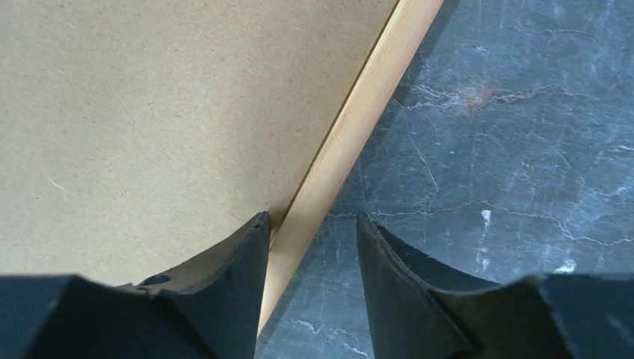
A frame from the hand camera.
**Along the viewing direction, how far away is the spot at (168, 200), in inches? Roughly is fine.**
6 in.

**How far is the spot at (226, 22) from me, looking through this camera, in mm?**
146 mm.

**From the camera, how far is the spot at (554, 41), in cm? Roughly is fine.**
14 cm.

